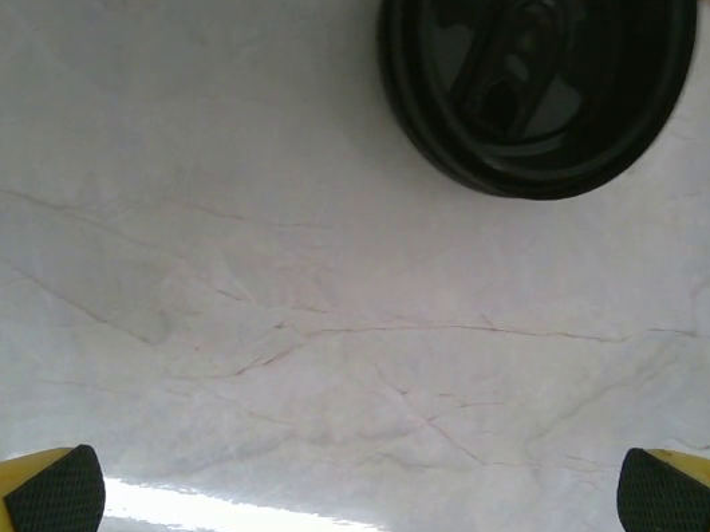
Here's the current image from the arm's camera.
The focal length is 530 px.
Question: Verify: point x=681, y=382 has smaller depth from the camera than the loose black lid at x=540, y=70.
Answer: No.

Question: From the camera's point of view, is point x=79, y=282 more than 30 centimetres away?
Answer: No.

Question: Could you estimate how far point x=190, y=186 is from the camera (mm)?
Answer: 152 millimetres.

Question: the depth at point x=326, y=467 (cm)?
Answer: 17.4 centimetres.

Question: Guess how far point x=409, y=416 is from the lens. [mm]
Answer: 181 millimetres.

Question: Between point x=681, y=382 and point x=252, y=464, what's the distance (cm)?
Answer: 17.8 centimetres.

